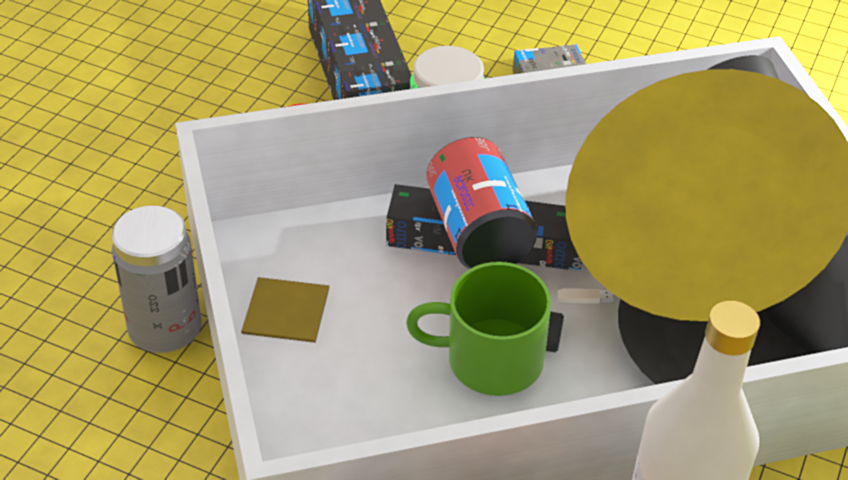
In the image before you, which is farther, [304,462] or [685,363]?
[685,363]

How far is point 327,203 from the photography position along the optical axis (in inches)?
51.58

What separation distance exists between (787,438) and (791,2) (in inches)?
26.69

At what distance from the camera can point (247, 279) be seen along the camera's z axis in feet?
4.051

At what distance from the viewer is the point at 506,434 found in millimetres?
980

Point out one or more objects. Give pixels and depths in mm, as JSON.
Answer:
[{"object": "can", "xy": [480, 203], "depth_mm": 1148}, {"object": "plug", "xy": [585, 296], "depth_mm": 1221}]

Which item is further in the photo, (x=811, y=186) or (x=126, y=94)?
(x=126, y=94)

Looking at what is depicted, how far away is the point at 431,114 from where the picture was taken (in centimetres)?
126.4

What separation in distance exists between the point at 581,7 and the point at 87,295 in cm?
68.1

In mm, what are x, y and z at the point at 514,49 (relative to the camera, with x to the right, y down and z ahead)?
(102, -215, 1501)

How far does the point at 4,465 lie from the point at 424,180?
18.97 inches

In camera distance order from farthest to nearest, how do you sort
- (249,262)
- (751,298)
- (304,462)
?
1. (249,262)
2. (751,298)
3. (304,462)

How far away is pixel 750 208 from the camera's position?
1.145 m

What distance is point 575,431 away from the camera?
1001 millimetres

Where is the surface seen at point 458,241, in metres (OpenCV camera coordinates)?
(0.030, 0.001, 1.151)

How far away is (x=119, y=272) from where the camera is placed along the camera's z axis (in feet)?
3.641

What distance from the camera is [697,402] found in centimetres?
85.3

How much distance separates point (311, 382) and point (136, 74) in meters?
0.478
